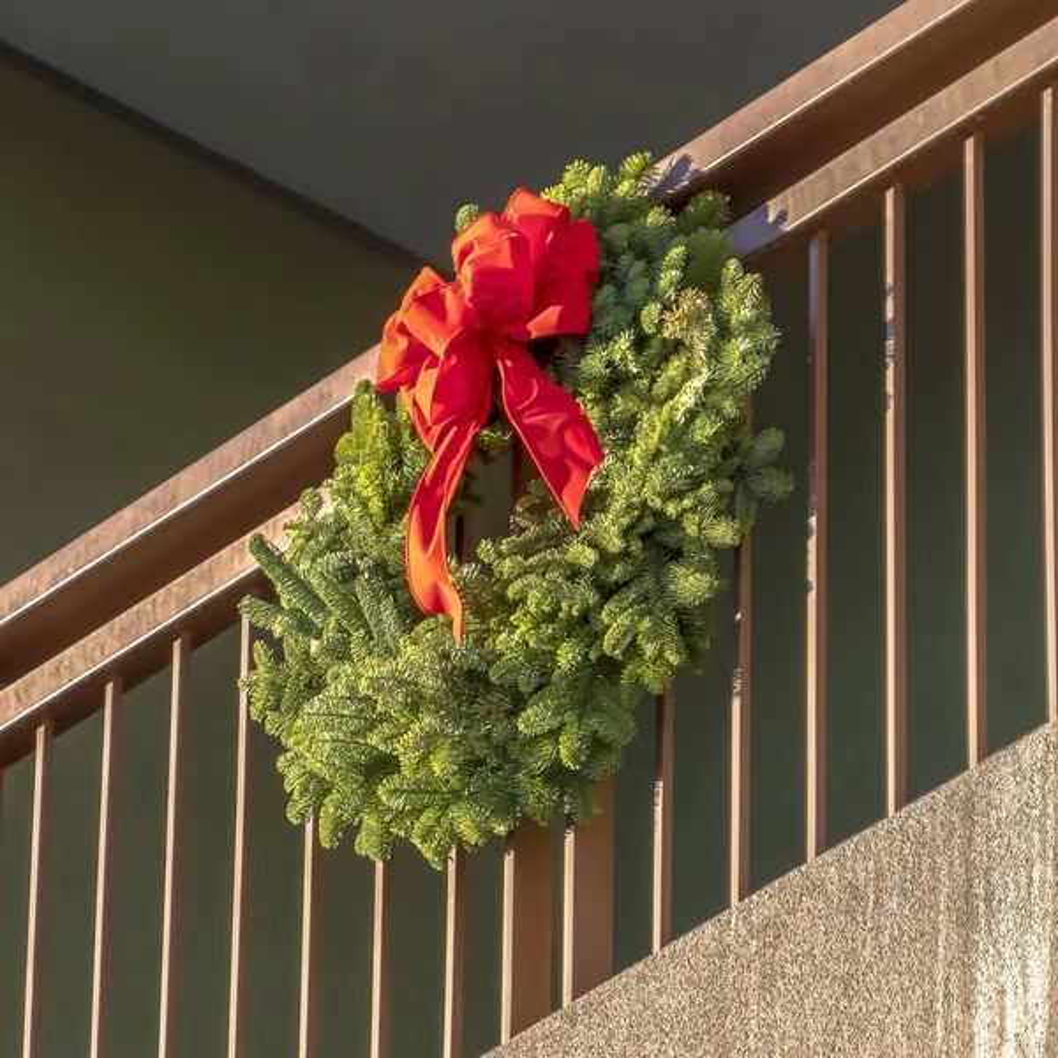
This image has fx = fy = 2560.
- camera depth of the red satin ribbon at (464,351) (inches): 112.4
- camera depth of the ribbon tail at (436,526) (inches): 112.6
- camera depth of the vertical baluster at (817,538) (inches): 110.8
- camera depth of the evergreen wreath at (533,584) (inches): 110.8
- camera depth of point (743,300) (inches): 109.2
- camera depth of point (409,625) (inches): 115.8
